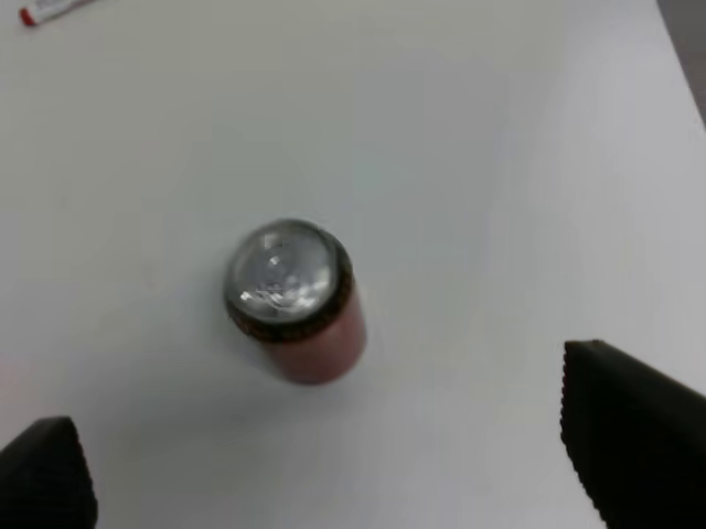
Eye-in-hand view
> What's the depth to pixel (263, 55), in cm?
about 48.4 cm
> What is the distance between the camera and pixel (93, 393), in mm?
about 378 mm
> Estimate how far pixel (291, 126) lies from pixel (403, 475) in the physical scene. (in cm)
about 24.0 cm
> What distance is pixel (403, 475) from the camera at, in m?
about 0.338 m
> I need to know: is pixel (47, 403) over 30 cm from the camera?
yes
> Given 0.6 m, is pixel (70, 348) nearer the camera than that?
yes
